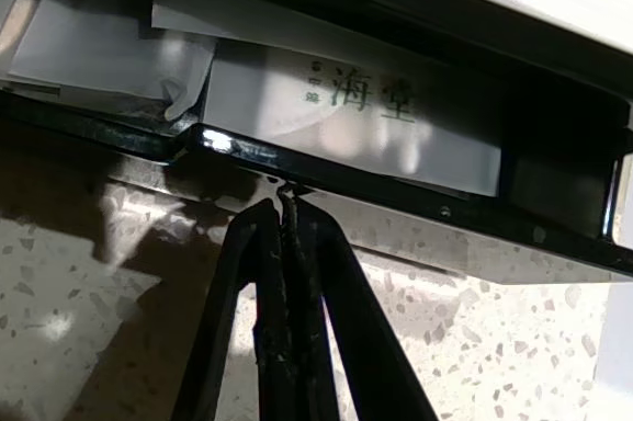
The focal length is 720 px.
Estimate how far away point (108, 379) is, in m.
0.16
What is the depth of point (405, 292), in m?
0.18
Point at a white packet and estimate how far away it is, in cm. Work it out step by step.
Location: (390, 123)
Endpoints: (210, 79), (478, 134)
Size in pixels = sqrt((478 - 210)**2 + (134 - 79)**2) = 274 px
Physical size ~ 5.6 cm
Depth = focal length * physical size / size in pixels = 720 * 5.6 / 274 = 14.7 cm
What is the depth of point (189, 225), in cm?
16.4
